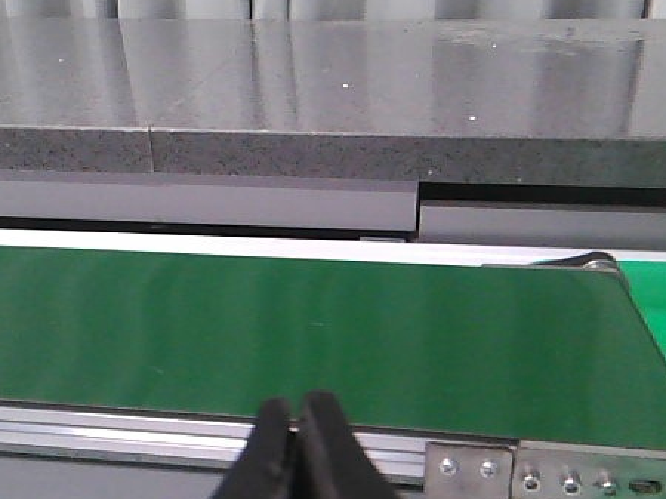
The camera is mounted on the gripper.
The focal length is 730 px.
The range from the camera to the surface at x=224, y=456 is 12.0 inches.
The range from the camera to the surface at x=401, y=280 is 16.0 inches.
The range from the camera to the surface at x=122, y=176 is 24.7 inches.
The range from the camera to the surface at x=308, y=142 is 22.9 inches.
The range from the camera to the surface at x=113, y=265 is 16.5 inches.
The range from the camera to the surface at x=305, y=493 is 3.5 inches.
